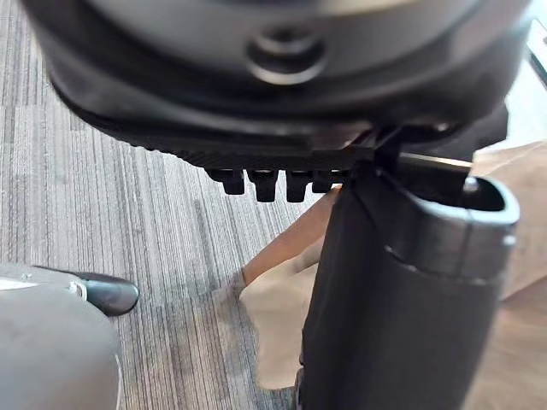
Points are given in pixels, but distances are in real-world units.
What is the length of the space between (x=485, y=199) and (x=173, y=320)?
607mm

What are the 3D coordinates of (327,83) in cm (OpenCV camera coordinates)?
(0.8, -2.5, 4.7)

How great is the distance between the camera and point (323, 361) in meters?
0.064

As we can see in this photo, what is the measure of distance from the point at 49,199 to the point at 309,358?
0.688m

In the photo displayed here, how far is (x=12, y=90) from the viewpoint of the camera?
56.5 cm

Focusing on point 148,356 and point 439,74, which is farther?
point 148,356

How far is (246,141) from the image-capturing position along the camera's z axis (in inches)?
2.37

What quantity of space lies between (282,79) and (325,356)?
0.064 metres

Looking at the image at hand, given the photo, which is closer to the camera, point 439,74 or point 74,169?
point 439,74

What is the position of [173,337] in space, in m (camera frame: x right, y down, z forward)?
(-0.234, 0.251, 0.537)

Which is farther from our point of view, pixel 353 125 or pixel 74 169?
pixel 74 169

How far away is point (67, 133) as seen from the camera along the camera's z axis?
0.577m

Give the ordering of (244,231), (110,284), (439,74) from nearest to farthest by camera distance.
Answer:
(439,74) < (110,284) < (244,231)

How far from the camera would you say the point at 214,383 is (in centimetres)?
53.9

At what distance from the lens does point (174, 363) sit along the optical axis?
0.525 m

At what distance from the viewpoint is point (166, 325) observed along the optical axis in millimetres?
538

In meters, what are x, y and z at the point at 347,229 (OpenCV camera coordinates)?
(0.015, 0.003, 0.061)

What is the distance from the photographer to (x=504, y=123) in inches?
2.18

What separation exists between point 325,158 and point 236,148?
0.92 inches

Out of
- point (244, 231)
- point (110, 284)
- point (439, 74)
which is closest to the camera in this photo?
point (439, 74)

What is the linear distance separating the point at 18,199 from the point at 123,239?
0.220 m

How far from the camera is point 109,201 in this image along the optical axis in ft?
1.860

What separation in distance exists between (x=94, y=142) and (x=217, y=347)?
0.547 m
